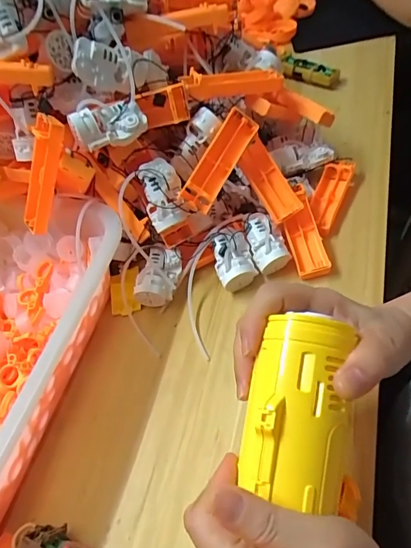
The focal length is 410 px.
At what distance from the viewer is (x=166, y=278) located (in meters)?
0.432

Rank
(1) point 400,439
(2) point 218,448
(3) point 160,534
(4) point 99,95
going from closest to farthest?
(3) point 160,534, (2) point 218,448, (1) point 400,439, (4) point 99,95

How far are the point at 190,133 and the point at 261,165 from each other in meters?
0.084

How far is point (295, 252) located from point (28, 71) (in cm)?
30.8

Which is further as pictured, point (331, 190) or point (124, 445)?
point (331, 190)

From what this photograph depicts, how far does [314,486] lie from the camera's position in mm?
201

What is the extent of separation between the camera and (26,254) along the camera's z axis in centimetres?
45.4

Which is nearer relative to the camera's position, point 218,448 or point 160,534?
point 160,534

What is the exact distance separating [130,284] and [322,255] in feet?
0.680

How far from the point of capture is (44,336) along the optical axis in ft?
1.258

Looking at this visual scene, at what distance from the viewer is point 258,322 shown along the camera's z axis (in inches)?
9.46

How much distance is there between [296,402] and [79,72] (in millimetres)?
366

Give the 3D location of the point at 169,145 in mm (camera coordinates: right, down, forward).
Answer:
(-42, -144, 487)

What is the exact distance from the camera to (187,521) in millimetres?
204

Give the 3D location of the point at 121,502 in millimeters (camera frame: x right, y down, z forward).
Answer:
(-71, 191, 321)

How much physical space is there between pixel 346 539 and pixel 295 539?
2.6 centimetres

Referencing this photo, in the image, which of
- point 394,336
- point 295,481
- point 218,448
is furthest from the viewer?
point 218,448

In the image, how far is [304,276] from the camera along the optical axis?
1.420ft

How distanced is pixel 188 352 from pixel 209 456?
10.5 cm

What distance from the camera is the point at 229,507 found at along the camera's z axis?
18.0 cm

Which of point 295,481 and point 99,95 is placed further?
point 99,95

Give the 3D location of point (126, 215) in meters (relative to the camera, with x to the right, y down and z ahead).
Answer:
(-0.082, -0.059, 0.432)

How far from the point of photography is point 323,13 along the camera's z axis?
835 mm
